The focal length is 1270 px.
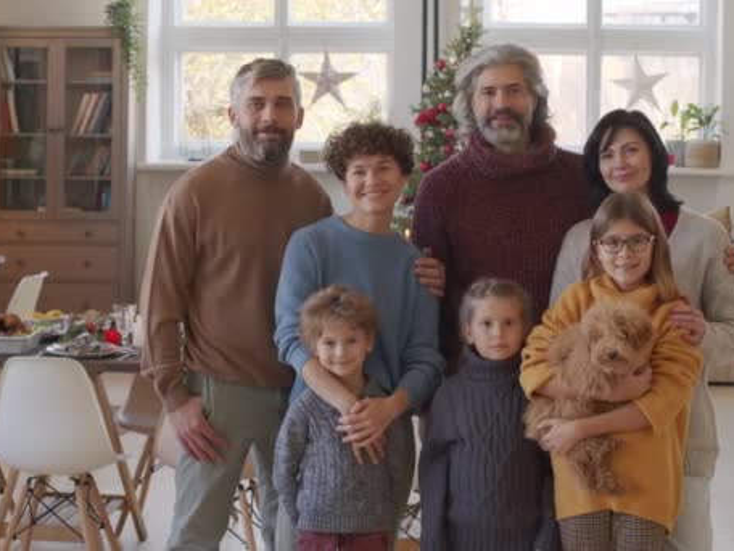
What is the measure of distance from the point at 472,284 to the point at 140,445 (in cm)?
340

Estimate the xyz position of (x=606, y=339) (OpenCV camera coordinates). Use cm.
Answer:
(45, 12, 241)

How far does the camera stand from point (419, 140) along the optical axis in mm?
7550

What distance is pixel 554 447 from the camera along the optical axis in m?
2.52

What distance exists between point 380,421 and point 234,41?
6.24 m

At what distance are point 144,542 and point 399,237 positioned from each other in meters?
2.10

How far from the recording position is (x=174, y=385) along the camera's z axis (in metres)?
2.87

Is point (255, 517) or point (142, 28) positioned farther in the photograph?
point (142, 28)

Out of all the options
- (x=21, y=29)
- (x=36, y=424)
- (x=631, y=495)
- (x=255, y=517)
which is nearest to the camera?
(x=631, y=495)

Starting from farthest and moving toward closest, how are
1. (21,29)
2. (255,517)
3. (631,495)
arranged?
(21,29) → (255,517) → (631,495)

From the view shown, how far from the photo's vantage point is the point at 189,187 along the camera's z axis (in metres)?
2.83

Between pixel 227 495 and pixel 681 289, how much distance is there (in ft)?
3.66

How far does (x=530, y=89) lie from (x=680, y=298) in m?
0.60

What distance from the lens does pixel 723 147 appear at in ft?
26.5

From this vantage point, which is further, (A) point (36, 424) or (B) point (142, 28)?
(B) point (142, 28)

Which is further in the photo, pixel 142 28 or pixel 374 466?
pixel 142 28

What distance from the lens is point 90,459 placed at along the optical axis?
371 centimetres

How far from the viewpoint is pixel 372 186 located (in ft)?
8.84

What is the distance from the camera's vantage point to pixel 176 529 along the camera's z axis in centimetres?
290

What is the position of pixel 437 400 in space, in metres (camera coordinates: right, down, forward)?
(0.15, 0.26, 2.68)

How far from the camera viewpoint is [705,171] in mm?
7947

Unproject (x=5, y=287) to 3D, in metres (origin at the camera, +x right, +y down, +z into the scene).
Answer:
(-2.24, 0.07, 7.85)

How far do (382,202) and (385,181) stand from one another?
50 millimetres
